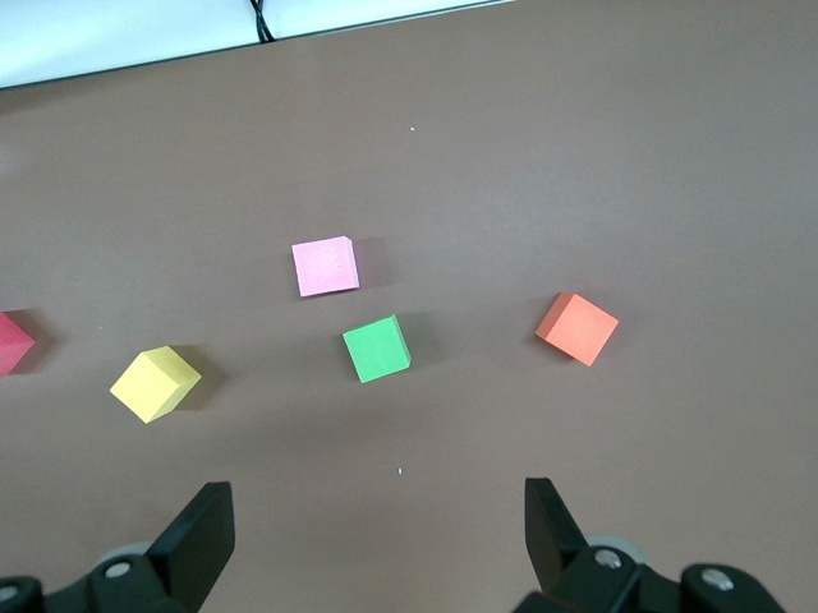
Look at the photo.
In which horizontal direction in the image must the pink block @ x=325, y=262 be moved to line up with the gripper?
right
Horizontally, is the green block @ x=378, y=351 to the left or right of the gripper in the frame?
left
